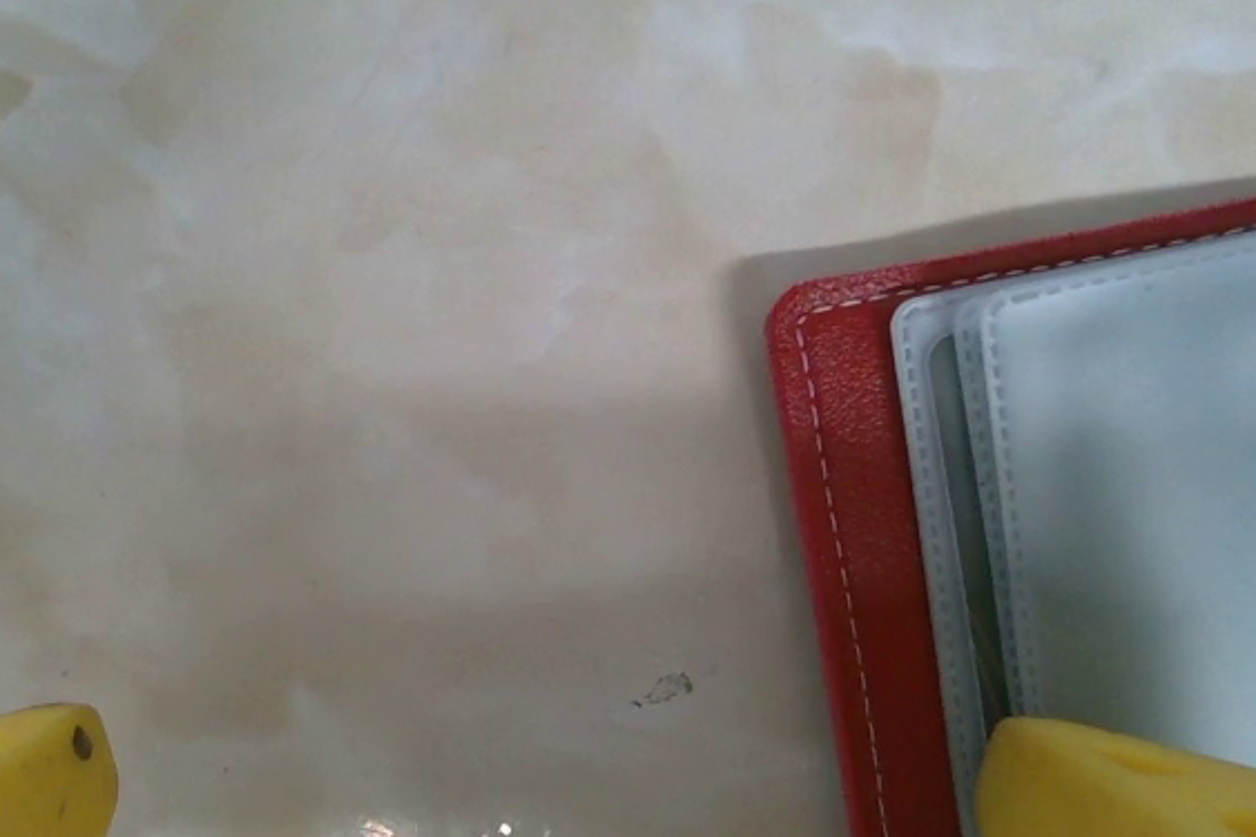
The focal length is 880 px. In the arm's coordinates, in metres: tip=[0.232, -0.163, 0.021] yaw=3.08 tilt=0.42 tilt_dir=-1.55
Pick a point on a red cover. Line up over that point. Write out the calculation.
Red cover: at (831, 344)
Where the gripper would land: (551, 718)
Offset right in the image ≈ 0.030 m
Offset up in the image ≈ 0.045 m
Image right, in the arm's axes = (cos(yaw), sin(yaw)) = (cos(3.08), sin(3.08)) = (-0.998, 0.062)
Image up, in the arm's axes = (-sin(yaw), cos(yaw)) = (-0.062, -0.998)
Move = offset right · image right + offset up · image up = 0.030 · (-0.998, 0.062) + 0.045 · (-0.062, -0.998) = (-0.033, -0.043) m
New position = tip + move = (0.232, -0.163) + (-0.033, -0.043) = (0.199, -0.206) m
Length of the move = √((-0.033)² + (-0.043)²) = 0.054 m
Already lined up (within 0.02 m)? 0.054 ≥ 0.02, so no
